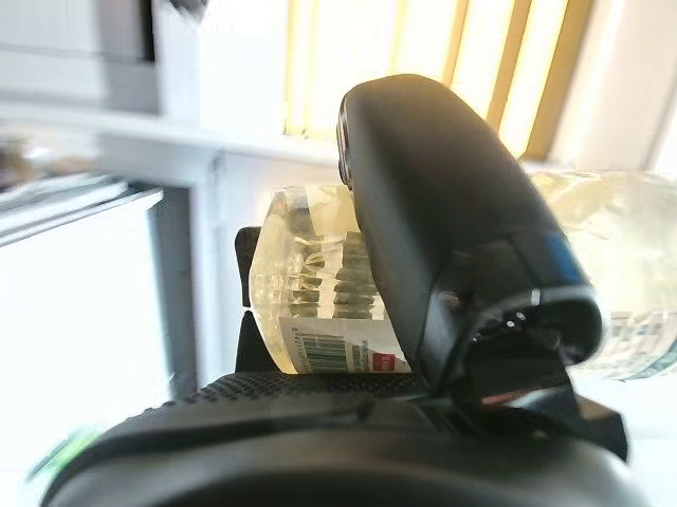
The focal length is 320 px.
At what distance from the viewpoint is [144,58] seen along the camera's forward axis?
0.338 metres

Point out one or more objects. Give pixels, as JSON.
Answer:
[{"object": "bottle", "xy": [306, 286]}]
